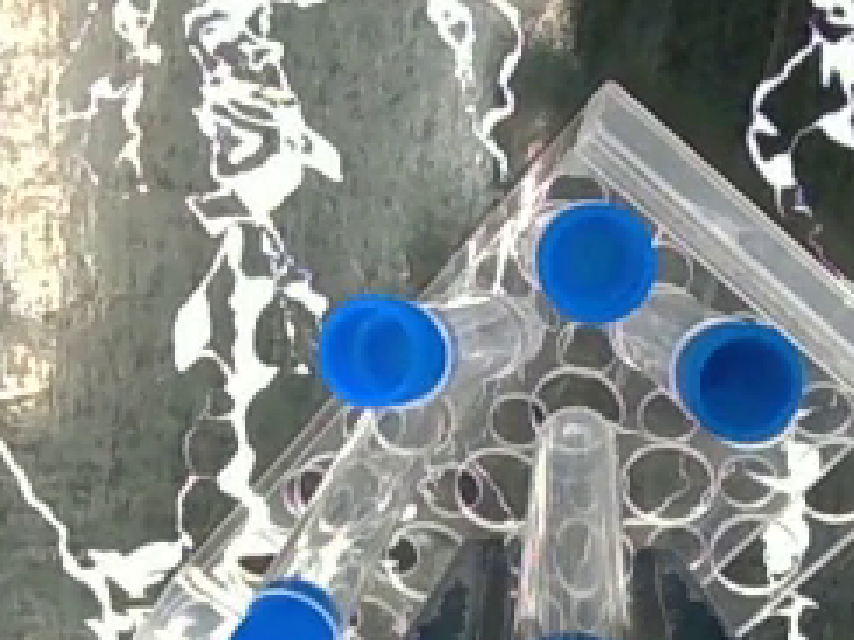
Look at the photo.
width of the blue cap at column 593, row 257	1.3 centimetres
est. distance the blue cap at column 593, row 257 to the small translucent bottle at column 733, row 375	2.0 centimetres
